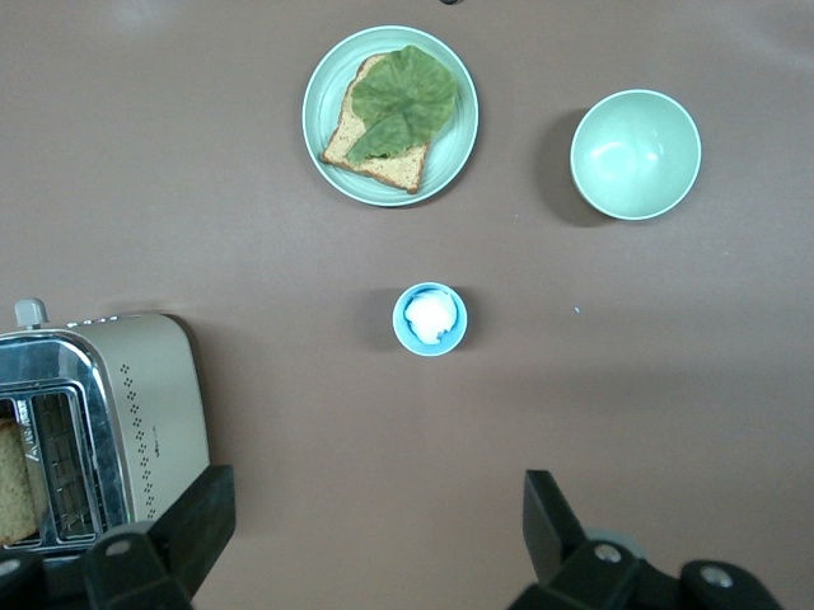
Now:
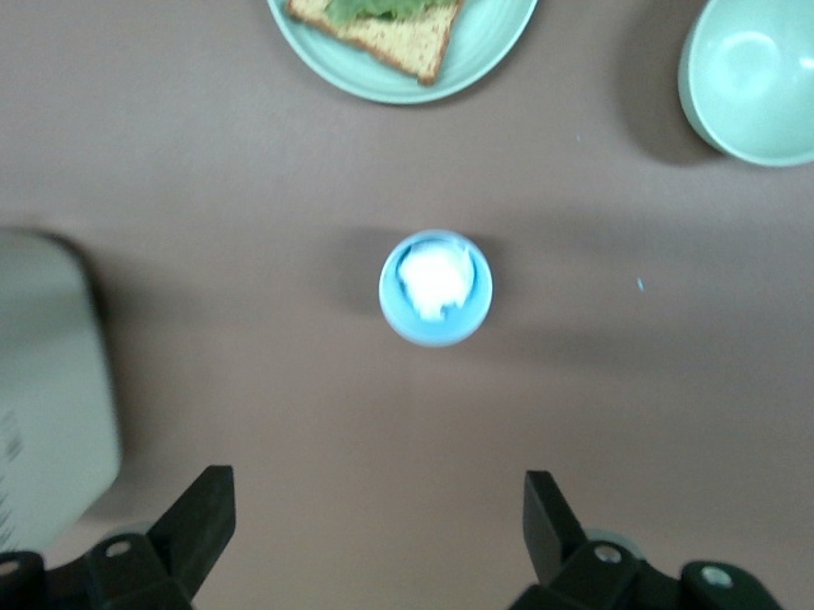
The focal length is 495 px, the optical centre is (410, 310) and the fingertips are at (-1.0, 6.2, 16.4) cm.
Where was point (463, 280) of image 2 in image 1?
[449, 313]
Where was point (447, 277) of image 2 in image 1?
[438, 312]
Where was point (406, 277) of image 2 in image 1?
[410, 316]
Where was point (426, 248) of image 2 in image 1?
[422, 296]
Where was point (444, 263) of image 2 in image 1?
[435, 304]
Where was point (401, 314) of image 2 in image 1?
[409, 342]
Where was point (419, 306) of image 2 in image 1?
[421, 335]
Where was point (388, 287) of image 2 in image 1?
[399, 324]
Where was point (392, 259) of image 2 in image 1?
[399, 305]
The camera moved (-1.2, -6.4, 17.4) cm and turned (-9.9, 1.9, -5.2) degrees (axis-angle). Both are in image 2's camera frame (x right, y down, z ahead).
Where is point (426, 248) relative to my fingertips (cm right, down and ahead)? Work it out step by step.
In image 1: (422, 296)
Lens distortion: small
Without the rotation = (422, 296) rotated by (9.9, -1.9, 5.2) degrees = (411, 210)
Parallax in y = 210 − 248 = -38 px
Pixels from centre = 210 − 310 = -100 px
Depth = (focal length × move down − pixels from centre × move ahead) ÷ parallax = (495 × (-6.4) − (-100) × 17.4) ÷ (-38) = (-3168 − (-1740)) ÷ (-38) = -1428 ÷ (-38) = 37.6 cm
Right of the camera = (x − centre x) × depth ÷ focal length = (426 − 410) × 37.6 ÷ 495 = 1.2 cm
Down from the camera = (y − centre y) × depth ÷ focal length = (248 − 310) × 37.6 ÷ 495 = -4.7 cm
Offset = (right, down, depth) − fingertips = (1.2, -4.7, 37.6) − (-1.0, 6.2, 16.4) = (2.2, -10.9, 21.2) cm
Between the fingers? no
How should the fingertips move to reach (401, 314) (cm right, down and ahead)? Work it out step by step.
In image 1: (409, 342)
Lens distortion: small
Without the rotation = (409, 342) rotated by (9.9, -1.9, 5.2) degrees = (394, 255)
Parallax in y = 255 − 314 = -59 px
Pixels from centre = 255 − 310 = -55 px
Depth = (focal length × move down − pixels from centre × move ahead) ÷ parallax = (495 × (-6.4) − (-55) × 17.4) ÷ (-59) = (-3168 − (-957)) ÷ (-59) = -2211 ÷ (-59) = 37.5 cm
Right of the camera = (x − centre x) × depth ÷ focal length = (401 − 410) × 37.5 ÷ 495 = -0.7 cm
Down from the camera = (y − centre y) × depth ÷ focal length = (314 − 310) × 37.5 ÷ 495 = 0.3 cm
Offset = (right, down, depth) − fingertips = (-0.7, 0.3, 37.5) − (-1.0, 6.2, 16.4) = (0.3, -5.9, 21.1) cm
Between the fingers? no
